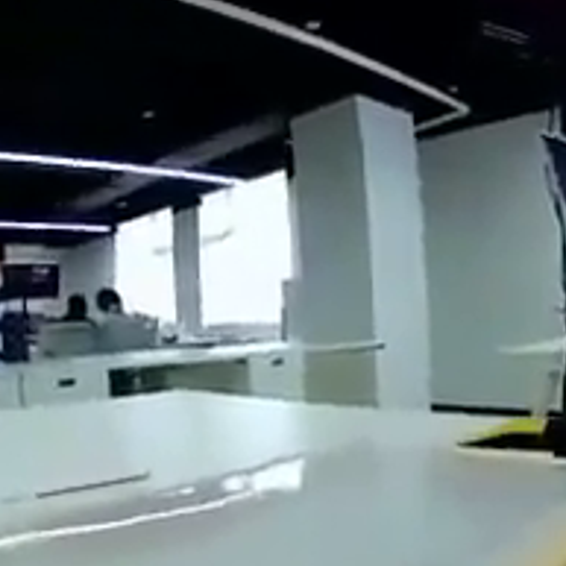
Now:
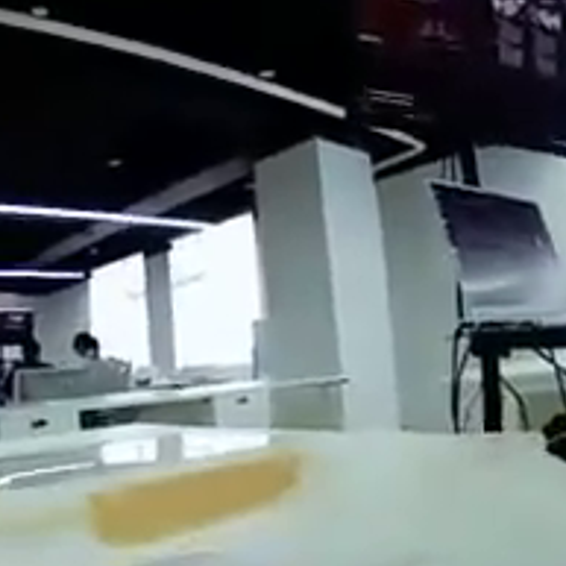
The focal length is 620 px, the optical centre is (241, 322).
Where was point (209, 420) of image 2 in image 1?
[243, 386]
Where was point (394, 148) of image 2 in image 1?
[436, 109]
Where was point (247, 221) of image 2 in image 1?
[281, 178]
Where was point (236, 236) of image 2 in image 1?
[268, 193]
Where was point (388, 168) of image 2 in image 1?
[430, 130]
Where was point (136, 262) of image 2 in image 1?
[164, 217]
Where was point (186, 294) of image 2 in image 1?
[214, 251]
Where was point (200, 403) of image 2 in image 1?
[234, 364]
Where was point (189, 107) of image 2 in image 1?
[227, 57]
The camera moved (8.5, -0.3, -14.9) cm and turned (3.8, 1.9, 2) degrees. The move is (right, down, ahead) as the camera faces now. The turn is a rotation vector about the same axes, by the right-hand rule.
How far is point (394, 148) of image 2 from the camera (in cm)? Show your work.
In image 1: (436, 109)
Lens distortion: too large to triangulate
Estimated depth: about 513.4 cm
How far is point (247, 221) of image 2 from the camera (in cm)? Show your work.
In image 1: (281, 178)
Lens distortion: small
Without the rotation = (281, 178) rotated by (-3.8, -1.9, -2) degrees = (256, 220)
Disparity in x = 256 - 247 = 9 px, too small to triangulate
Estimated depth: about 574.0 cm
